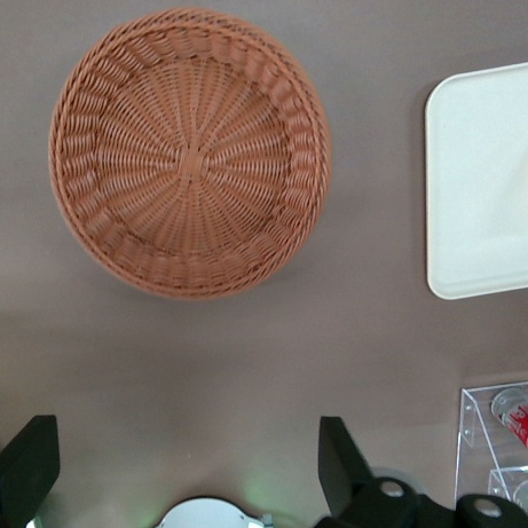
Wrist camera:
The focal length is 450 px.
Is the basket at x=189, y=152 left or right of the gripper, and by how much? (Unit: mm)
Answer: left 26 millimetres
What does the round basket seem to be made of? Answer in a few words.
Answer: Woven wicker or rattan-like strands
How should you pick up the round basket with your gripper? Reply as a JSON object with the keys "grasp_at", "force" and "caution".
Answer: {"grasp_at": "the rim, with one finger inside and one outside", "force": "gentle but firm", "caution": "lift slowly, as holding it by one side may make it tilt"}
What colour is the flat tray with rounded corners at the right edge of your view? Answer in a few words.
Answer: White
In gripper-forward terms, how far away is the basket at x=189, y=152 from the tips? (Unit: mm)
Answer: 366 millimetres
